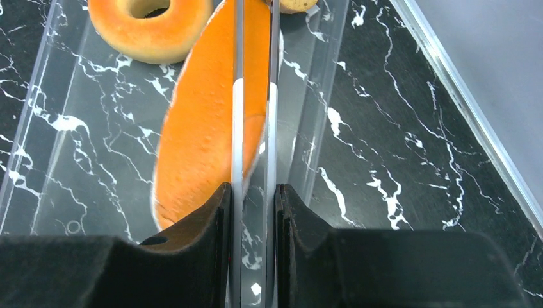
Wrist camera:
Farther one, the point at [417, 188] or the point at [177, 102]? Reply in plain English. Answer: Looking at the point at [417, 188] and the point at [177, 102], the one further back is the point at [417, 188].
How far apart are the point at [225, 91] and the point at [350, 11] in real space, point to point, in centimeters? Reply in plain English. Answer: The actual distance between the point at [225, 91] and the point at [350, 11] is close to 15.3 cm.
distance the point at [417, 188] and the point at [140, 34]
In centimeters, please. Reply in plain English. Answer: Between the point at [417, 188] and the point at [140, 34], the distance is 27.5 cm.
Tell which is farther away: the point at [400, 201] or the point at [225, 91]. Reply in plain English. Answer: Of the point at [400, 201] and the point at [225, 91], the more remote from the camera is the point at [400, 201].
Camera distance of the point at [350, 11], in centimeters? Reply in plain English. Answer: Measured from the camera, the point at [350, 11] is 26.3 cm away.
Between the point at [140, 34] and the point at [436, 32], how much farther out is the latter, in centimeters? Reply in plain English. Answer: From the camera, the point at [436, 32] is more distant than the point at [140, 34] by 7.0 cm.
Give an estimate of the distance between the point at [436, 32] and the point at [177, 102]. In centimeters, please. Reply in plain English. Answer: Measured in 3D, the distance from the point at [436, 32] to the point at [177, 102] is 26.9 cm.
